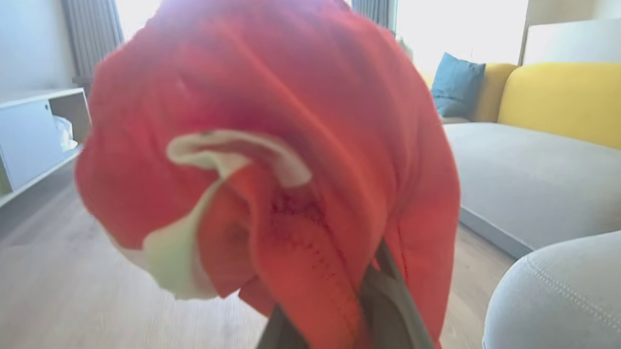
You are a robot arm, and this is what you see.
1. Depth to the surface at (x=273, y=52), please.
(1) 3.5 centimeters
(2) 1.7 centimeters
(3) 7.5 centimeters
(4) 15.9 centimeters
(3)
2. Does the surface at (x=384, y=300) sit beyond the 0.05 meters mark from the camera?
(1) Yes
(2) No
(1)
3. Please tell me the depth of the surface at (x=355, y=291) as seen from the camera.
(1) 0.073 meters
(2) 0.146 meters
(1)
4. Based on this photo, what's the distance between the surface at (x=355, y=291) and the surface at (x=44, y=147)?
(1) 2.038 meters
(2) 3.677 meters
(1)
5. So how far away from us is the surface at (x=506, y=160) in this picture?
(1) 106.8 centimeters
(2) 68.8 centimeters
(1)
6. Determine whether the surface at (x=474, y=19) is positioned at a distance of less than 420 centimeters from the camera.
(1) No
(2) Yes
(2)
